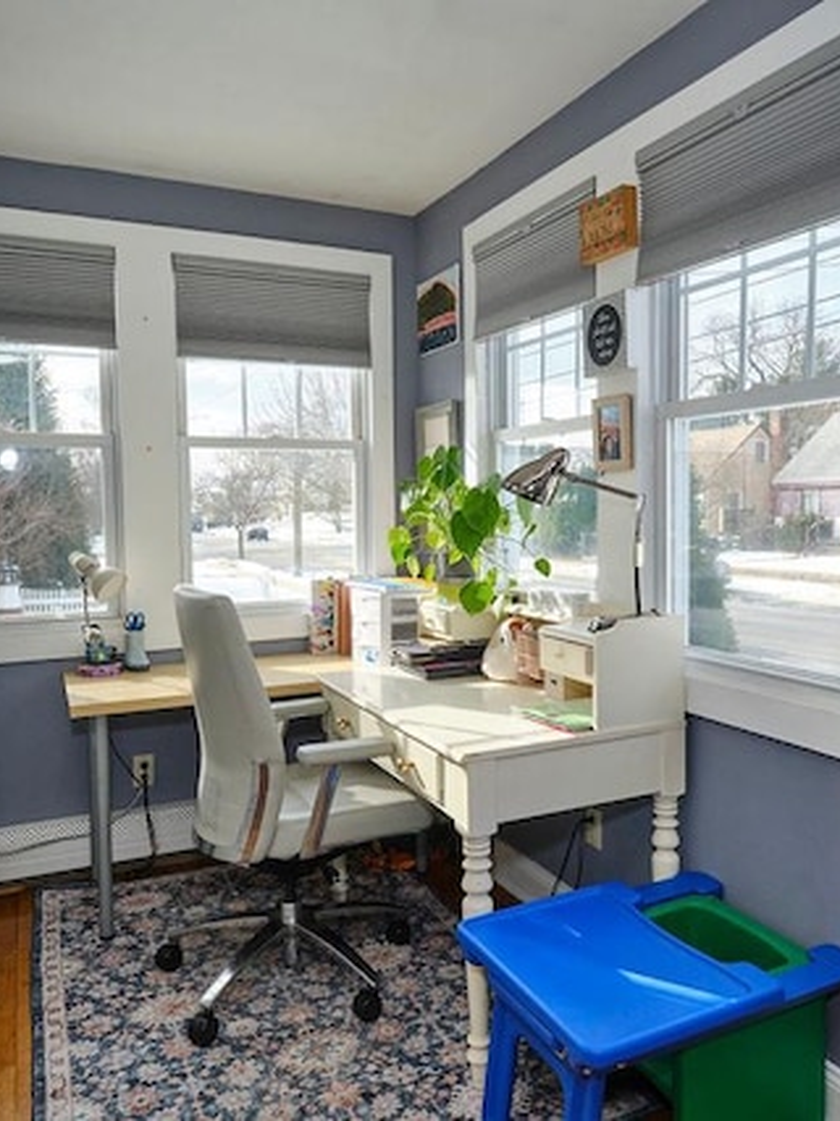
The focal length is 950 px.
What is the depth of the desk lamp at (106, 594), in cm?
314.3
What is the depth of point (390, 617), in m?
3.006
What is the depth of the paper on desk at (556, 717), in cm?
225.2
